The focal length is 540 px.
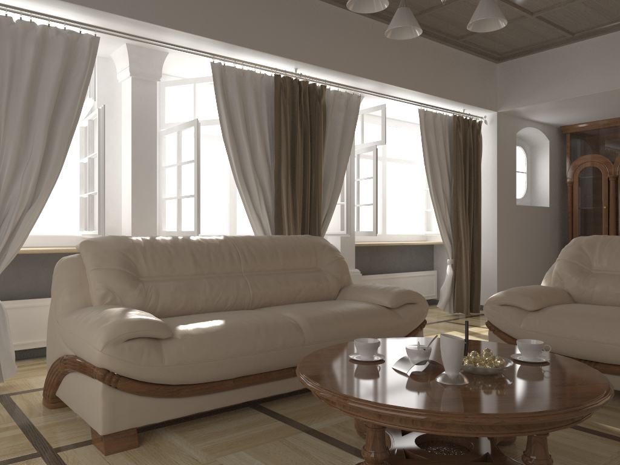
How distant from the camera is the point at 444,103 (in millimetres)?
5750

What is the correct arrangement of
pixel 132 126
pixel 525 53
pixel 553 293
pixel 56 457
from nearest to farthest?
1. pixel 56 457
2. pixel 553 293
3. pixel 132 126
4. pixel 525 53

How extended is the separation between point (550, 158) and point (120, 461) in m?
6.44

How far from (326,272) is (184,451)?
5.60 ft

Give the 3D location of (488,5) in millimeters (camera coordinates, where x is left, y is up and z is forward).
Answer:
(-751, 958, 2261)

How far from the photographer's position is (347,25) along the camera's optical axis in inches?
184

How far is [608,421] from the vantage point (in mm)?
2608

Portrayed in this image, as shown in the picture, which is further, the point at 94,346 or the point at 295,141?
the point at 295,141

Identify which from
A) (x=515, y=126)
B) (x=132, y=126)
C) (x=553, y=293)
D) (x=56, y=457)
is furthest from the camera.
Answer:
(x=515, y=126)

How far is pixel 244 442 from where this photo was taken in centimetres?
234

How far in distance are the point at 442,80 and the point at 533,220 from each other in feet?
7.60

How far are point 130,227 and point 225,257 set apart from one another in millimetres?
1153

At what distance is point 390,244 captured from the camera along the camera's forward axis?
599 centimetres

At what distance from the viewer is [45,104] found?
3.30 m

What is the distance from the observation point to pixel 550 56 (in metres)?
5.69

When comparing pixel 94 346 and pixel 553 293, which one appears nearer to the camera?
pixel 94 346

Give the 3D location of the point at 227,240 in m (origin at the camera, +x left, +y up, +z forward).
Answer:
(0.52, -0.05, 3.39)

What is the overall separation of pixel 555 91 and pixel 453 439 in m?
4.60

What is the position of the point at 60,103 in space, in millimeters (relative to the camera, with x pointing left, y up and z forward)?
(1588, 822, 3414)

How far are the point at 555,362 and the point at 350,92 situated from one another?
372 cm

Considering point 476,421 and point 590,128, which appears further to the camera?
point 590,128

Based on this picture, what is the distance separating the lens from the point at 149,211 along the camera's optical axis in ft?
13.5

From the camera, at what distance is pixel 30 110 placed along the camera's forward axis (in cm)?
329
